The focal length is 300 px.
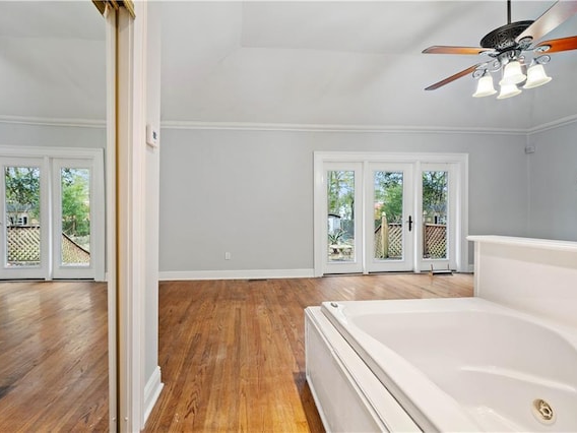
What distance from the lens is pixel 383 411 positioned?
86 cm

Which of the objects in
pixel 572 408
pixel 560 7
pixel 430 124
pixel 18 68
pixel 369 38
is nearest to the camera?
pixel 18 68

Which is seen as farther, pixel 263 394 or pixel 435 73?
pixel 435 73

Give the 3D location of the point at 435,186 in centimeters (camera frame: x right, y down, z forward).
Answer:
(250, -51, 510)

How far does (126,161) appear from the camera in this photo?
1.28 metres

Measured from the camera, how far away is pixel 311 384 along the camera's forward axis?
1.66m

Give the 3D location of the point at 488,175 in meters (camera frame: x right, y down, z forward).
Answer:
(3.40, -0.70, 5.11)

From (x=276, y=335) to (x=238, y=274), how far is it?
87.6 inches

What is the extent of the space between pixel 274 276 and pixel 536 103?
4.81 m

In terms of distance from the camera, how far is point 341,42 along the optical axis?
344 centimetres

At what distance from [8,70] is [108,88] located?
0.46 meters

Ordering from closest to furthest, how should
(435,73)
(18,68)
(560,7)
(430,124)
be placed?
(18,68) < (560,7) < (435,73) < (430,124)

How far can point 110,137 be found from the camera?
1220 millimetres

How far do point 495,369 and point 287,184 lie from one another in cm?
358

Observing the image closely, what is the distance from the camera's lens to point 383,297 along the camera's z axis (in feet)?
12.0

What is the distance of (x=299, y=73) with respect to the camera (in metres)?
3.89

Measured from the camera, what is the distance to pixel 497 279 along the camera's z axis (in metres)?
1.81

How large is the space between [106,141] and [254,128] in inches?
141

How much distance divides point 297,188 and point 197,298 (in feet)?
7.24

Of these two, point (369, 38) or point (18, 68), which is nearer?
point (18, 68)

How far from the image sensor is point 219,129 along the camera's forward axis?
4545mm

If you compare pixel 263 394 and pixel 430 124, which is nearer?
pixel 263 394

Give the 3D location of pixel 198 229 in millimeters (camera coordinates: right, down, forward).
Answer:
(-1390, 197, 4522)
